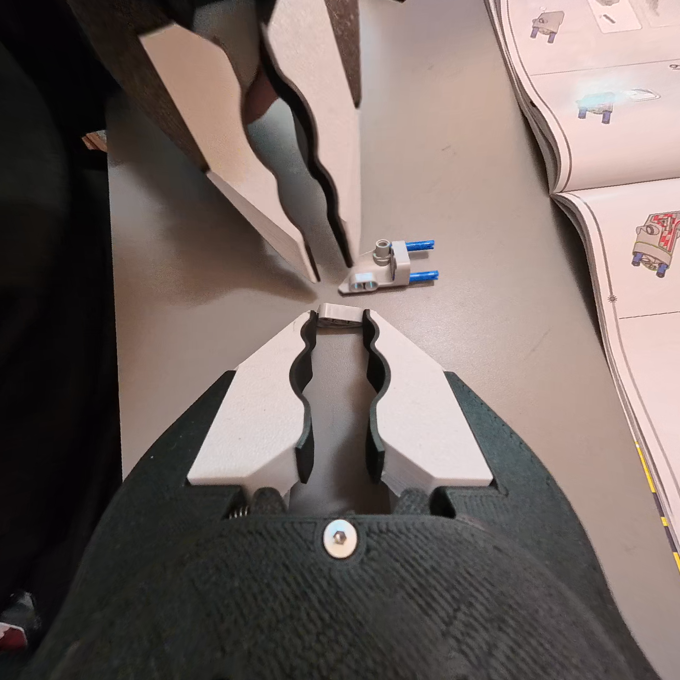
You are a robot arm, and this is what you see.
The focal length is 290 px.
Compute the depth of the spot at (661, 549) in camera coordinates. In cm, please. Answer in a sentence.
In this image, the depth of the spot at (661, 549) is roughly 11.7 centimeters.
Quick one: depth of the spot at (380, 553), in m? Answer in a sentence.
In this image, the depth of the spot at (380, 553) is roughly 0.048 meters.
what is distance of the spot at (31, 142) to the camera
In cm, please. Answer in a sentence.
Relative to the camera, the spot at (31, 142) sits at a depth of 17.5 centimeters.
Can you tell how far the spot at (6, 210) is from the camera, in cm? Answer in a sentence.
Relative to the camera, the spot at (6, 210) sits at a depth of 15.5 centimeters.
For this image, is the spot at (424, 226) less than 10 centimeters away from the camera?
Nope.
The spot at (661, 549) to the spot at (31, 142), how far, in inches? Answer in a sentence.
The 3D distance between the spot at (661, 549) and the spot at (31, 142) comes to 15.2 inches.
